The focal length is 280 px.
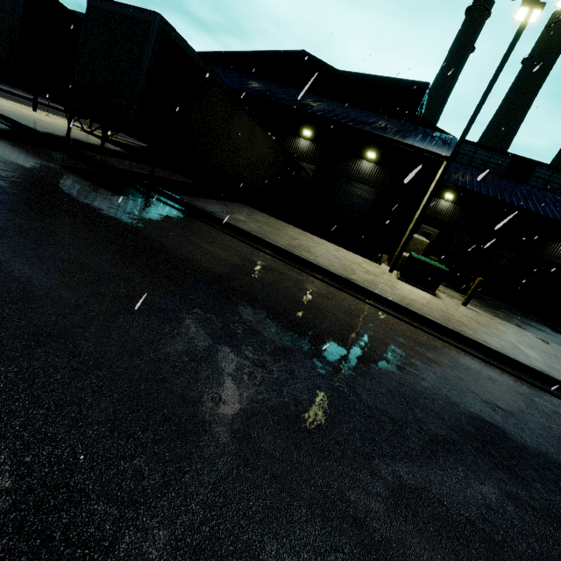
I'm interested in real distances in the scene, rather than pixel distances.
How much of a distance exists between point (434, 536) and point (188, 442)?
2112mm

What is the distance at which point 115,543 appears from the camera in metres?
1.54

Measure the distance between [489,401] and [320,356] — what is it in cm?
320

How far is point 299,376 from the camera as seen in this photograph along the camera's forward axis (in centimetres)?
350

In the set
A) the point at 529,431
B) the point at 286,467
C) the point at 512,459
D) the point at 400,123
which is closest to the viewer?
the point at 286,467

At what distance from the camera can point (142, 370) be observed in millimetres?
2689

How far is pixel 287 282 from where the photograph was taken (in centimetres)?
657

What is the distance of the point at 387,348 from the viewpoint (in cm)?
527

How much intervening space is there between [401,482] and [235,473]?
1.59 metres

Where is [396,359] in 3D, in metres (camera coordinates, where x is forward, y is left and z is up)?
(4.96, -2.05, -1.40)

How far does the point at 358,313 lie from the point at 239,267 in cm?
290

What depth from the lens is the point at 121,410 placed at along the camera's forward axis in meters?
2.25

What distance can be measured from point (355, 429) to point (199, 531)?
1841 mm

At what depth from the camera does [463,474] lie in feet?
9.82

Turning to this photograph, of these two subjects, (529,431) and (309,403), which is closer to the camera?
(309,403)

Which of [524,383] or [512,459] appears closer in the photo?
[512,459]

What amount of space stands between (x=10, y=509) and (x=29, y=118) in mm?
19307

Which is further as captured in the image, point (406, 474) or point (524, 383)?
point (524, 383)

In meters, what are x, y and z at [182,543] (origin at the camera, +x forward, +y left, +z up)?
(1.65, 0.57, -1.54)

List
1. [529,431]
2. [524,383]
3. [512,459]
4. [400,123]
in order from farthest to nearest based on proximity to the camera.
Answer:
[400,123]
[524,383]
[529,431]
[512,459]

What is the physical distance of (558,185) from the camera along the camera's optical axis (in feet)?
75.5

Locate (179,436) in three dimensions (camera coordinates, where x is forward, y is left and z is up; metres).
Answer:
(2.22, 0.80, -1.24)

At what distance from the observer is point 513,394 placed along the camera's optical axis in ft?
18.0
